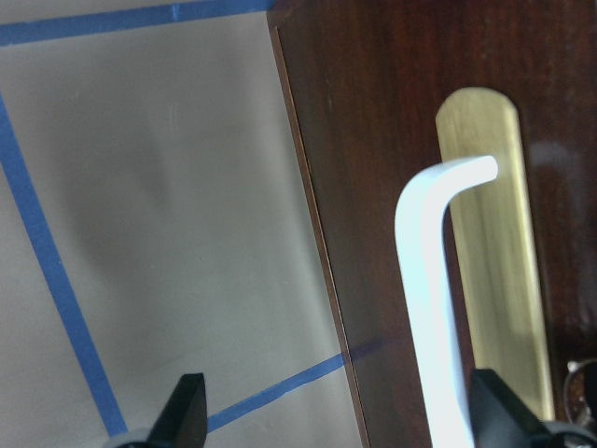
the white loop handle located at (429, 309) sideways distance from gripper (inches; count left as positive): -1.0
